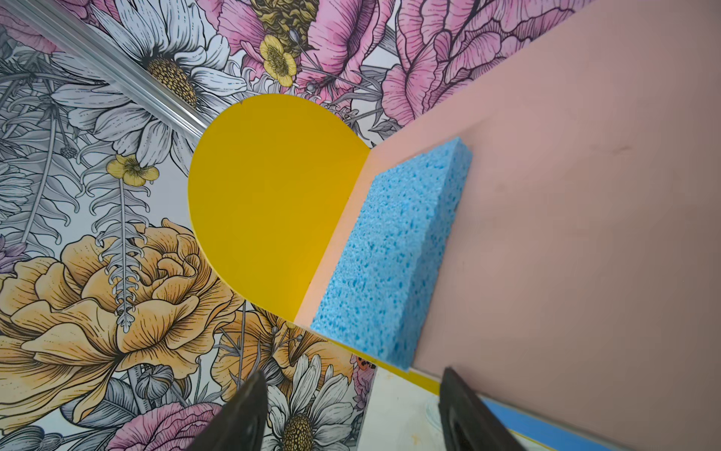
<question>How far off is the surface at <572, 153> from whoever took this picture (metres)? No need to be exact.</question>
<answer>0.10 metres</answer>
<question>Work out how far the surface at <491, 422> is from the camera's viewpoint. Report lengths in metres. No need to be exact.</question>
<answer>0.06 metres</answer>
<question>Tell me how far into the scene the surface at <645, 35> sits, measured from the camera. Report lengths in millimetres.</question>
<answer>95 millimetres</answer>
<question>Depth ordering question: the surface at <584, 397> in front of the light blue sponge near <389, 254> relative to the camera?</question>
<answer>yes</answer>
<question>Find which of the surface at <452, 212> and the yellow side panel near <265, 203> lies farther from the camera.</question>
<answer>the yellow side panel near <265, 203></answer>
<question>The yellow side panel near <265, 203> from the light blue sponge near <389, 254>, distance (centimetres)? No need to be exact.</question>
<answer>13 centimetres</answer>
